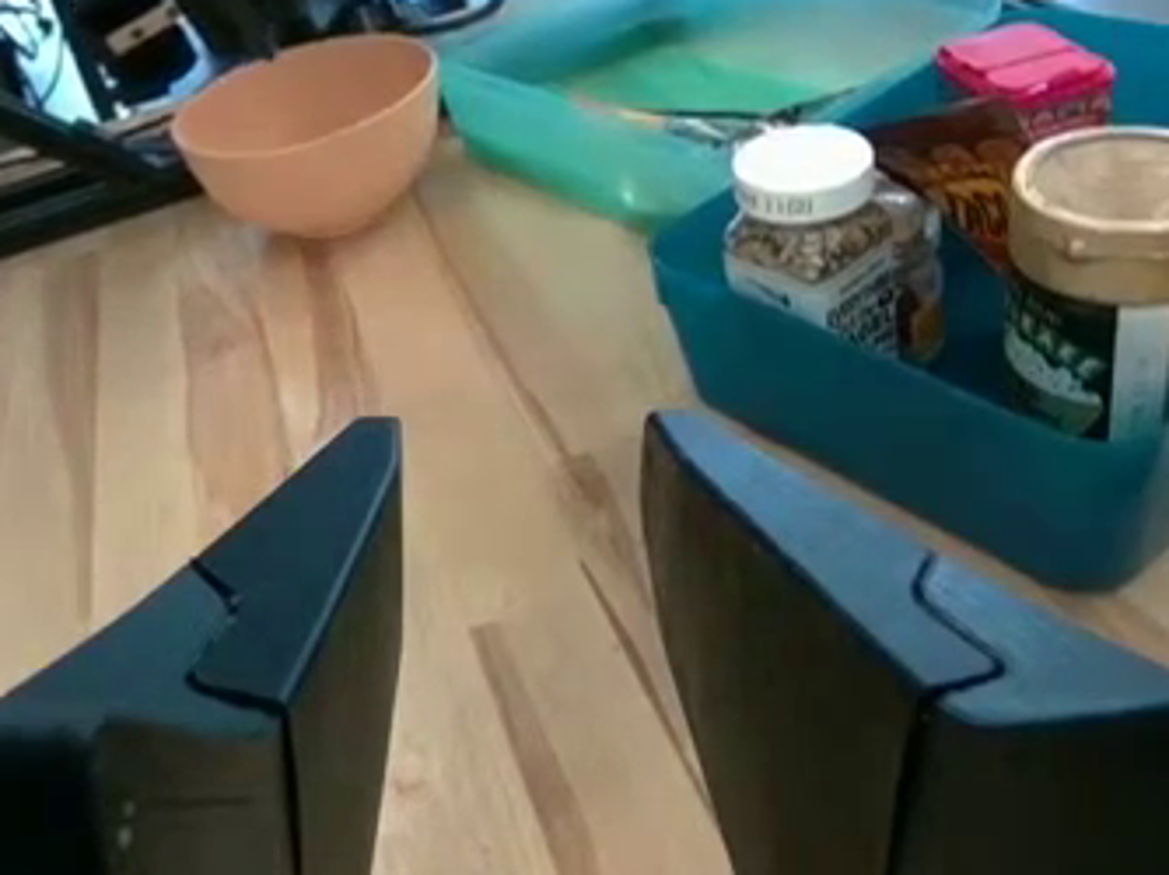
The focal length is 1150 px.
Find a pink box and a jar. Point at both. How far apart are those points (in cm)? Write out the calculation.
Pink box: pixel (1020, 64), depth: about 44.3 cm
Jar: pixel (834, 236), depth: about 36.1 cm
Offset across the image: about 12.4 cm
Depth offset = 44.3 - 36.1 = 8.2 cm
Straight-line distance = sqrt(offset across the image^2 + depth offset^2) = sqrt(12.4^2 + 8.2^2) = 14.9 cm
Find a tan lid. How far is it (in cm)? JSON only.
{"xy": [1128, 197], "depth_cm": 31.1}
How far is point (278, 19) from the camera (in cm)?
56.2
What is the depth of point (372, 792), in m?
0.089
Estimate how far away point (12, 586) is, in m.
0.450
